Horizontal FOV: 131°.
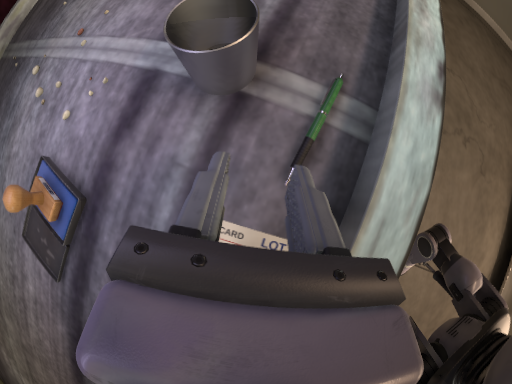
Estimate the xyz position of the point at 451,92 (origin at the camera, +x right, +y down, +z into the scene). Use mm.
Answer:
(1383, -704, 1035)

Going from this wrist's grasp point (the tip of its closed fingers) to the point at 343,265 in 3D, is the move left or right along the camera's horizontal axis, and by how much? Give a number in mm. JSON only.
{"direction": "right", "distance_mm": 27}

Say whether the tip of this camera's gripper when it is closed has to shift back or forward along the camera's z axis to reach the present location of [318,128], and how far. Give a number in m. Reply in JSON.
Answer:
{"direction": "forward", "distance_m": 0.053}

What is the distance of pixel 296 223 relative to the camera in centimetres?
11.9

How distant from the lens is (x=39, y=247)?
21.3cm

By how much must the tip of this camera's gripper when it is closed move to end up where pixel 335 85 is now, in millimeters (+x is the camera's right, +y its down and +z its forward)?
(81, -101, 53)

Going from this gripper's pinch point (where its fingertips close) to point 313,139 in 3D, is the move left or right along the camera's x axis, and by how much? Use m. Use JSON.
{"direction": "right", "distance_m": 0.053}

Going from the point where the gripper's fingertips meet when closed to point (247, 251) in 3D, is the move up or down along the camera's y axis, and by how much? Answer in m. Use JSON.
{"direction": "down", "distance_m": 0.029}

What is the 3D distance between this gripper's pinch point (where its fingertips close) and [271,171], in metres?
0.06

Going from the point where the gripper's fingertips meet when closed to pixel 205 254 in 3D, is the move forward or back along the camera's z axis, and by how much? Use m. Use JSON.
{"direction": "back", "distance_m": 0.091}

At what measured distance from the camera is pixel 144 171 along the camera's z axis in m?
0.22

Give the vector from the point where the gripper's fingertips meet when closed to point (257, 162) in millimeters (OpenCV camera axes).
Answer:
(-1, -18, 62)

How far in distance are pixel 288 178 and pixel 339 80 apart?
0.397 feet

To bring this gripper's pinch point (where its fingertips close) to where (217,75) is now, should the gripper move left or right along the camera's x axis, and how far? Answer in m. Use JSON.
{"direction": "left", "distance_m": 0.035}

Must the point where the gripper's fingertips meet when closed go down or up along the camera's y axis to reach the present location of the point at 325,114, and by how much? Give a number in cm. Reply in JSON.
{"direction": "up", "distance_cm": 6.6}

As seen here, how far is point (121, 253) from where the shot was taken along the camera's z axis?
0.06 m

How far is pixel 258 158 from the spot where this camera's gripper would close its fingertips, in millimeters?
65

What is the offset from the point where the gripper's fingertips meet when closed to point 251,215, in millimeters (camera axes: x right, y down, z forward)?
(-6, 34, 61)
